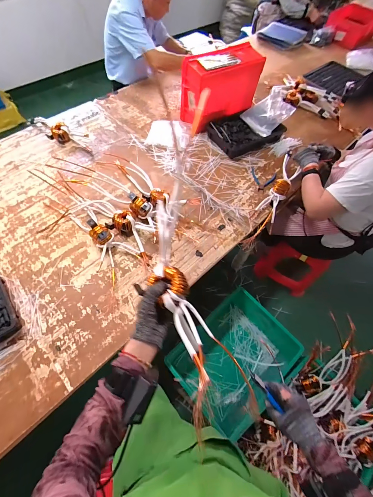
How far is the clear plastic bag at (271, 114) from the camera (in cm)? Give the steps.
Opposite edges: (247, 125), (289, 88)
True size across the view ≈ 29.8 cm
Size in the image = sqrt((289 - 247)^2 + (125 - 88)^2) = 56 px
Focal length ≈ 230 px
Distance = focal length * true size / size in the image = 230 * 29.8 / 56 = 122.4 cm
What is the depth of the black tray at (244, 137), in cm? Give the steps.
Opposite edges: (218, 146), (281, 123)
True size across the view ≈ 36.5 cm
Size in the image = sqrt((281 - 218)^2 + (146 - 123)^2) = 67 px
Distance = focal length * true size / size in the image = 230 * 36.5 / 67 = 125.3 cm
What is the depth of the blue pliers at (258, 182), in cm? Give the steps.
Opposite edges: (251, 173), (276, 173)
True size across the view ≈ 12.2 cm
Size in the image = 276 - 251 = 25 px
Distance = focal length * true size / size in the image = 230 * 12.2 / 25 = 112.2 cm
